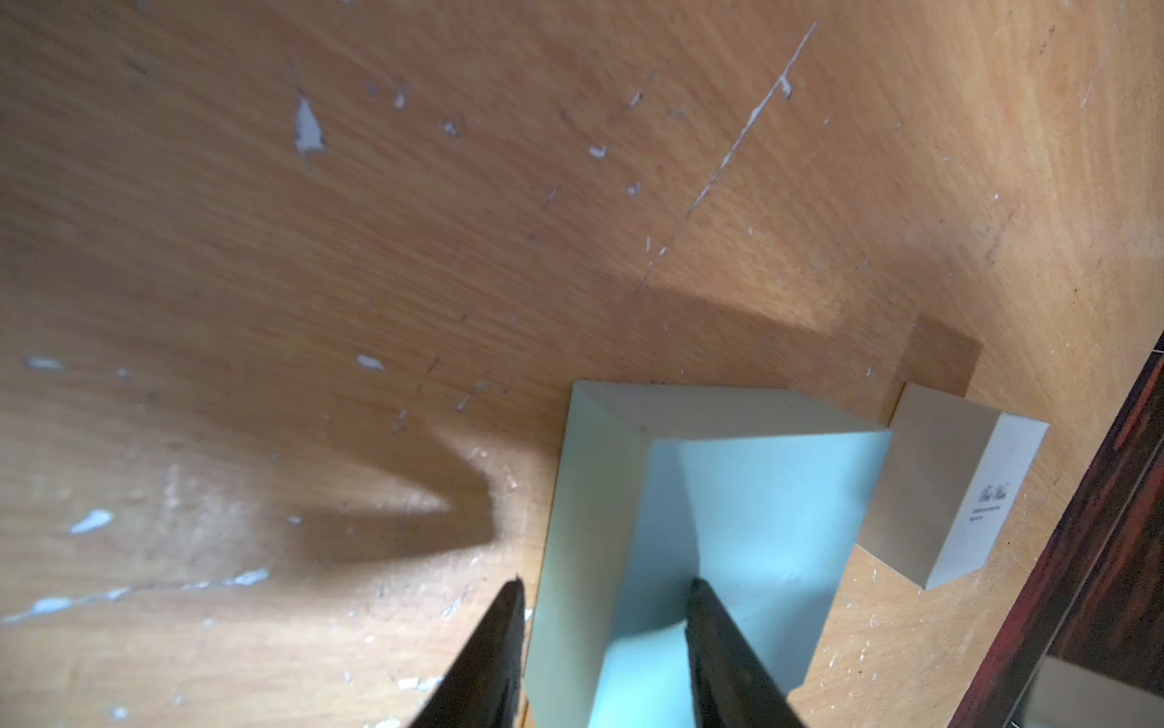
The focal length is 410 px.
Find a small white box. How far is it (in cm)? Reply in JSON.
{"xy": [964, 448], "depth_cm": 17.6}
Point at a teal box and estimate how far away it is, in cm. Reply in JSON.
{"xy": [717, 483], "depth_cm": 8.8}
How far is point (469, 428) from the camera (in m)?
0.096
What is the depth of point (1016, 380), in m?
0.270
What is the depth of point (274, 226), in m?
0.069
